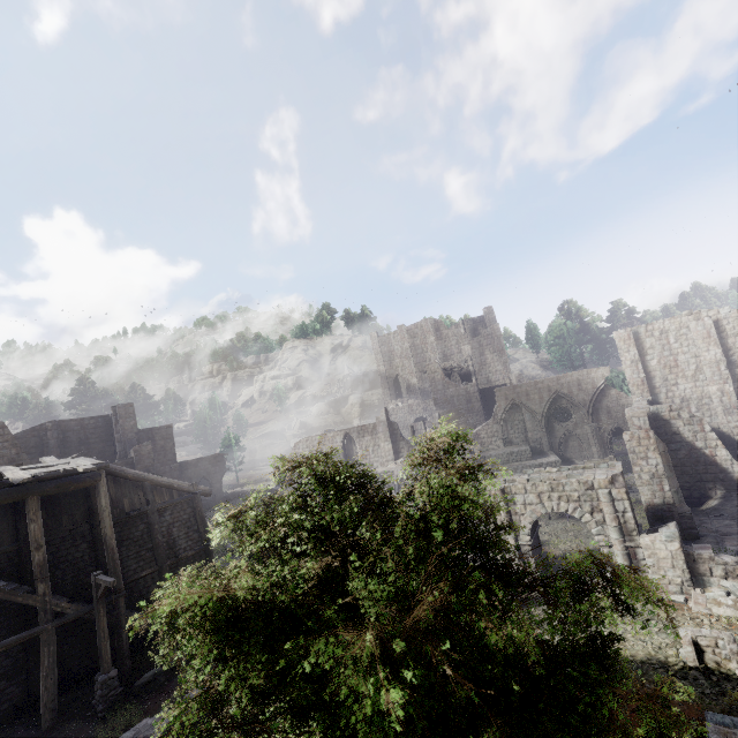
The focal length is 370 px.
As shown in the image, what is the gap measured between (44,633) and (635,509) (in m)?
31.8

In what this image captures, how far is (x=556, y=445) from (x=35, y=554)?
1467 inches

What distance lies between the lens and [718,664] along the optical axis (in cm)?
1100

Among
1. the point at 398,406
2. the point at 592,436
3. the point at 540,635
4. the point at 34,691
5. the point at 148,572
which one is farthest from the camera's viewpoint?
the point at 398,406

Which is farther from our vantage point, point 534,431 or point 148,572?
point 534,431

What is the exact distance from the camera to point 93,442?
35031 mm

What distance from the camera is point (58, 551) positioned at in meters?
16.0

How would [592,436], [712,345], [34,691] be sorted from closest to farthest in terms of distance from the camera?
[34,691] < [712,345] < [592,436]

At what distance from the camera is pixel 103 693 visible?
13.3 m

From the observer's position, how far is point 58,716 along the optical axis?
13242 mm

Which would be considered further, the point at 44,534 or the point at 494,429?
the point at 494,429

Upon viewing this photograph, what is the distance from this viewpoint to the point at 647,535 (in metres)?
15.2

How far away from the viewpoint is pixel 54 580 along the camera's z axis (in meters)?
15.7

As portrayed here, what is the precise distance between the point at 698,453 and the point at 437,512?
985 inches

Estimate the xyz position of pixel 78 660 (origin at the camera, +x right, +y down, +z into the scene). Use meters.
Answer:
(-12.28, 12.33, 15.62)

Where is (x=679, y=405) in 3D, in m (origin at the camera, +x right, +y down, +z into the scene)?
(25.27, 2.95, 30.00)

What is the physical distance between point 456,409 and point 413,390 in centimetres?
1236

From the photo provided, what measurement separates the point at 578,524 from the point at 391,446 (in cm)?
1994

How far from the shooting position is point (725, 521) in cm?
1909

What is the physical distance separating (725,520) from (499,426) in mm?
19146

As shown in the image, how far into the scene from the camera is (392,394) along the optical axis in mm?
61750

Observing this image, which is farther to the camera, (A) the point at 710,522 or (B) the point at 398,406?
(B) the point at 398,406

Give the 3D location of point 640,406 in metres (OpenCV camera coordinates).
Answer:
(17.70, 2.44, 24.05)
